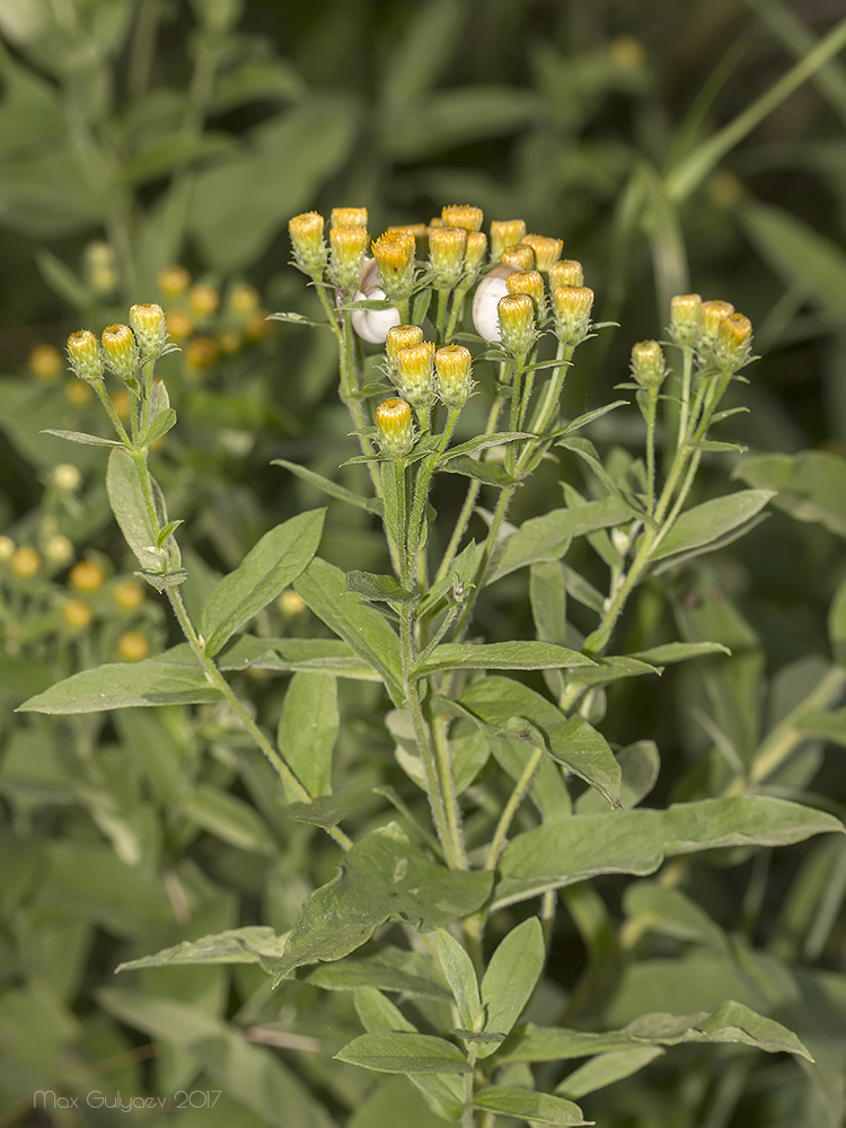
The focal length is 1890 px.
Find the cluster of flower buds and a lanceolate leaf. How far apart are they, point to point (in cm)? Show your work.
Cluster of flower buds: pixel (120, 346), depth ≈ 29.0 cm
Lanceolate leaf: pixel (378, 899), depth ≈ 30.5 cm
Gap in the image plane ≈ 9.6 cm
Depth gap = 30.5 - 29.0 = 1.5 cm
Straight-line distance = √(gap in the image plane² + depth gap²) = √(9.6² + 1.5²) = 9.7 cm
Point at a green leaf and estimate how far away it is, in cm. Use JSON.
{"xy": [657, 1033], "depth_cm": 32.9}
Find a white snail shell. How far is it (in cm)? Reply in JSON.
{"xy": [372, 317], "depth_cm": 31.4}
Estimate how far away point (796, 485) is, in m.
0.39
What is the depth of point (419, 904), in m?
0.31
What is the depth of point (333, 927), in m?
0.30
